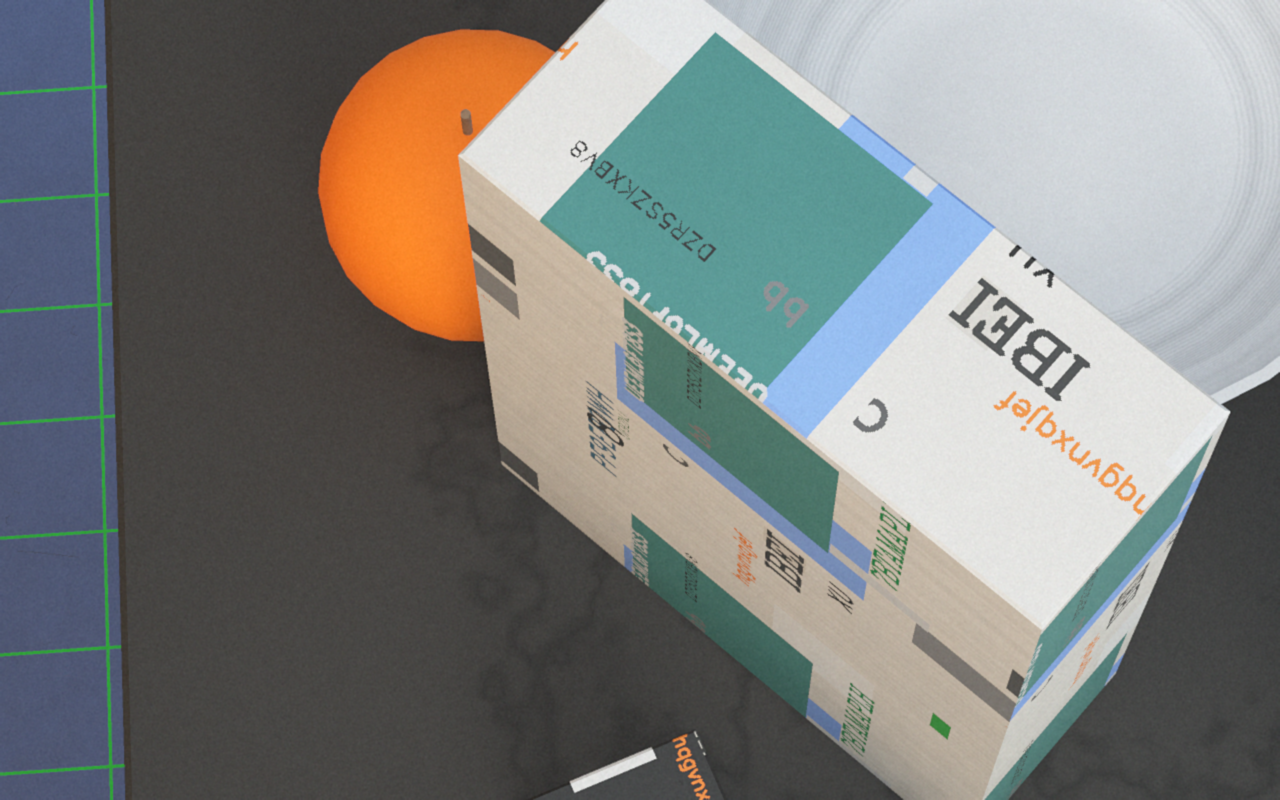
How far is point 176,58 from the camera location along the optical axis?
98.8 cm

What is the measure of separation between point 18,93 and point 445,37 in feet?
3.50

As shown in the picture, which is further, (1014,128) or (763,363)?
(1014,128)

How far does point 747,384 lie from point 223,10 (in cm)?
29.8

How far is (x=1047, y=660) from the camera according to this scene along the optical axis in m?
0.78

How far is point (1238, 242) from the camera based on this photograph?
961 mm

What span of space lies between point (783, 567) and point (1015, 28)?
213 mm

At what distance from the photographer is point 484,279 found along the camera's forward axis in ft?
2.69

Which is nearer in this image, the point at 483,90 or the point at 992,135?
the point at 483,90

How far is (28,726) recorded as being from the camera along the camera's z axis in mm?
1851

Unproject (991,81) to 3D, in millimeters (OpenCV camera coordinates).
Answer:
(90, -82, 980)

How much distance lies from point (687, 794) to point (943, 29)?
0.22m

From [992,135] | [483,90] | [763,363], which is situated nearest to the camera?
[763,363]

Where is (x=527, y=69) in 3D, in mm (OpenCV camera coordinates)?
(-27, -79, 916)

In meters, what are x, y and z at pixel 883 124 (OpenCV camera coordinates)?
(0.062, -0.070, 0.976)

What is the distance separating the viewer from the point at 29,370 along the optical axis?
190.8cm

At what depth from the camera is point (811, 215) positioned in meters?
0.75

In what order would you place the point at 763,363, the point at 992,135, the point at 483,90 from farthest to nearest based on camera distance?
the point at 992,135
the point at 483,90
the point at 763,363

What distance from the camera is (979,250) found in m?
0.75

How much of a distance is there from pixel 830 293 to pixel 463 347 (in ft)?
0.75

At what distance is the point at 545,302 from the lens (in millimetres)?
800

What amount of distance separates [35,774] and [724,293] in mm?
1155

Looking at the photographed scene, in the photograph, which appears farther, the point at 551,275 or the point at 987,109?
the point at 987,109
